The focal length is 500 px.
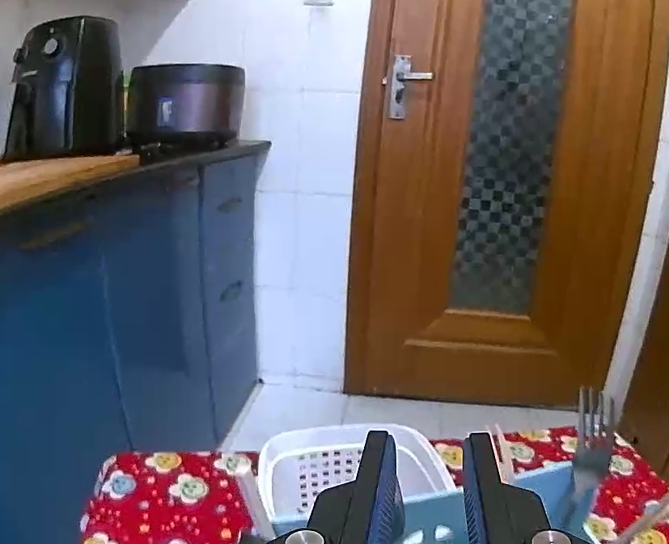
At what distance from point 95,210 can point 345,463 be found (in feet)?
1.812

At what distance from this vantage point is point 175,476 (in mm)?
450

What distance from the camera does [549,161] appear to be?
1.315 meters

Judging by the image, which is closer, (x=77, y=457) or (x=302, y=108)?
(x=77, y=457)

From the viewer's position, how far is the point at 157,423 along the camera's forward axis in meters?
0.956

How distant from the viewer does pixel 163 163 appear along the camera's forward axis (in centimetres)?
85.9

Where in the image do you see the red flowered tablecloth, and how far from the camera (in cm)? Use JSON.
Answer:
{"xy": [145, 516], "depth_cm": 39.2}

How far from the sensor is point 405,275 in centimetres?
147.1

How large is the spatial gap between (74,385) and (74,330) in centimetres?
8.2

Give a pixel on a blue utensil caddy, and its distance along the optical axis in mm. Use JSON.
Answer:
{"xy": [420, 541], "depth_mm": 252}

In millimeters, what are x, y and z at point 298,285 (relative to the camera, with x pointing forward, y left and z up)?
(1570, 112, -41)

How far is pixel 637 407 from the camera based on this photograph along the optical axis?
1.252m

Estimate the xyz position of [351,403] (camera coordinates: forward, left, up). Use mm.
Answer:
(1582, -49, -423)

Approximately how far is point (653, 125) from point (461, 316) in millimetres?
841

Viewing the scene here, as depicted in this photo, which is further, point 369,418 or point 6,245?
point 369,418

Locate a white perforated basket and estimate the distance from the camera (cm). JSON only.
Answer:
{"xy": [315, 476], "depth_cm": 39.2}

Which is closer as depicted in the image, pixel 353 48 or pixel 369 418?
pixel 353 48

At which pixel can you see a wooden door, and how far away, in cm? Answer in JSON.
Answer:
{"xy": [509, 152], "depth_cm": 132.8}

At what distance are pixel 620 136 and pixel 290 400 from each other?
4.329 ft

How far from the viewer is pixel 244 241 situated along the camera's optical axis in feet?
4.736

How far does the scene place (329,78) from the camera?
4.476 ft
